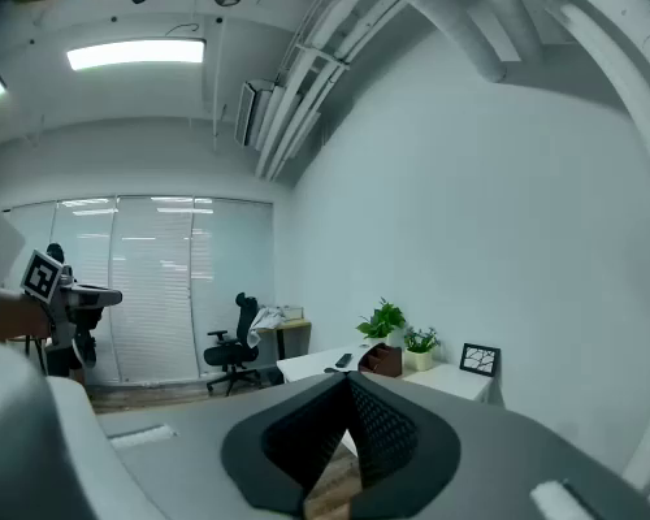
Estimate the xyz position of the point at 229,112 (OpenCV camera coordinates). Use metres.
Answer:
(-1.263, -1.896, 2.149)

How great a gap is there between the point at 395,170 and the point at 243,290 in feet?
7.494

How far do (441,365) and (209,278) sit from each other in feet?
8.500

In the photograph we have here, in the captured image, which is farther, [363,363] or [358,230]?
[358,230]

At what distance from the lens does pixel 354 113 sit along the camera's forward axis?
1476 millimetres

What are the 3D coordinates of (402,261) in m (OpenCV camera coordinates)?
(0.425, 0.007, 1.029)

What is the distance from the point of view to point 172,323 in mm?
2089

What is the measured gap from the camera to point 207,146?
7.775ft

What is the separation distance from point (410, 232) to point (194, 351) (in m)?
2.765

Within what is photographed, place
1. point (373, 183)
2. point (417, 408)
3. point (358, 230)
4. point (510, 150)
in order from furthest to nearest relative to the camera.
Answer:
point (358, 230), point (373, 183), point (510, 150), point (417, 408)

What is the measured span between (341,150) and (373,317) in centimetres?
146.2

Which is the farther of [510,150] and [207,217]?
[207,217]

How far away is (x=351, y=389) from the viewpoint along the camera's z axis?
90 millimetres

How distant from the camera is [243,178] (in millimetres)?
2608

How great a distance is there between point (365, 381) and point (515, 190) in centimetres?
85.8

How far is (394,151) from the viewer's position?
108.1 centimetres

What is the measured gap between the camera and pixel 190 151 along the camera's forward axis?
7.465ft

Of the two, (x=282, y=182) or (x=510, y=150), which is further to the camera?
(x=282, y=182)

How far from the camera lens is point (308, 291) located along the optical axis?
2237 millimetres

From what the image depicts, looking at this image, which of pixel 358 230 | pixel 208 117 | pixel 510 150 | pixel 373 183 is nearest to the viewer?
pixel 510 150

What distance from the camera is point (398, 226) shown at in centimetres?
106.0

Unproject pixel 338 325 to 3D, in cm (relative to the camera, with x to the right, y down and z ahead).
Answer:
(11.2, 57.1, 164.3)

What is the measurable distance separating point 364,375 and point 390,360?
0.704 m
